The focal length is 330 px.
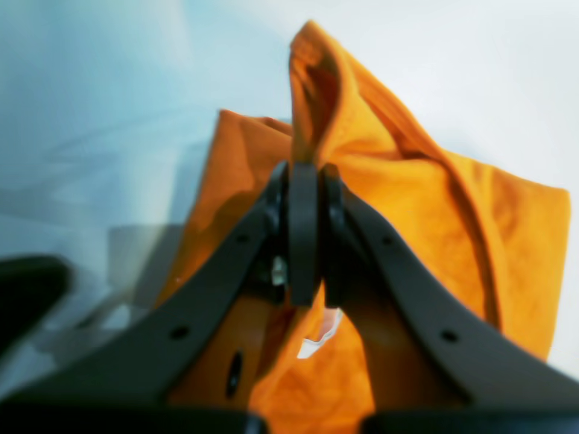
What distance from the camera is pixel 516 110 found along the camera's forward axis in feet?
0.631

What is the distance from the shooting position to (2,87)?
182 millimetres

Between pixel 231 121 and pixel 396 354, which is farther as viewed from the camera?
pixel 231 121

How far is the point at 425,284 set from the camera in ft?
0.223

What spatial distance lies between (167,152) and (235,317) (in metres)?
0.141

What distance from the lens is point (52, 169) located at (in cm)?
18.4

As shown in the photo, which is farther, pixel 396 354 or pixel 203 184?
pixel 203 184

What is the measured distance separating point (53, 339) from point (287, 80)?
0.624ft

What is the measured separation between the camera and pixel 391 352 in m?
0.067

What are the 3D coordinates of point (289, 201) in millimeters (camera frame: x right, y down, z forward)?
(0, -4, 94)

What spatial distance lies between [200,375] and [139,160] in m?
0.157

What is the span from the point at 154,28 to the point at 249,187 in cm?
10.4

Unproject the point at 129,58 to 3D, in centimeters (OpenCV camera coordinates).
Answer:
(-8.6, -8.5, 18.4)

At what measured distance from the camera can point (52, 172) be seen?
18.4cm

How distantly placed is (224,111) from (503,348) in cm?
16.8

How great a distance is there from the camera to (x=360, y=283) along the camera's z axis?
3.26 inches

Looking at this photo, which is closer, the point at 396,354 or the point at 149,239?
the point at 396,354

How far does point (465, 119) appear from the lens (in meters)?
0.191

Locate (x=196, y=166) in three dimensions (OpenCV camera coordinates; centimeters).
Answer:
(-5.1, -2.8, 18.7)

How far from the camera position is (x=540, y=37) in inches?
7.57

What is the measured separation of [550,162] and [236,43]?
202mm
